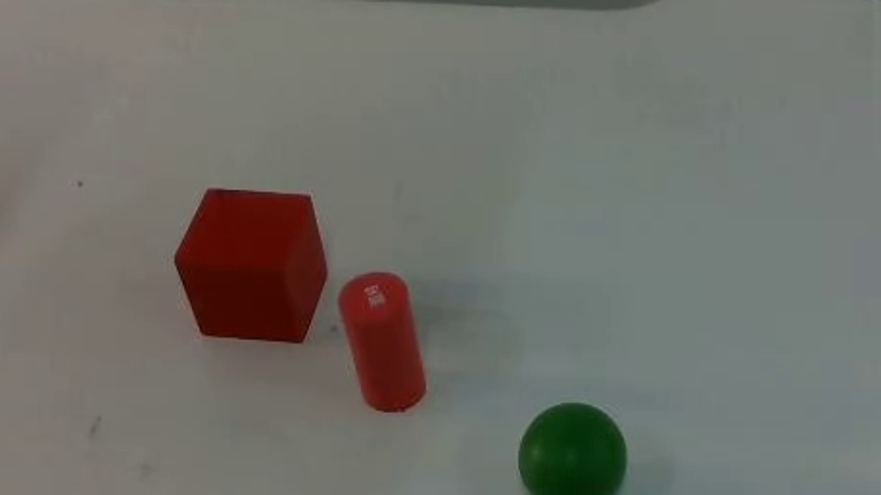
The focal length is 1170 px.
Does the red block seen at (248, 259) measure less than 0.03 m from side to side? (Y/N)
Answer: N.
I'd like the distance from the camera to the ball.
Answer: 0.44 m.
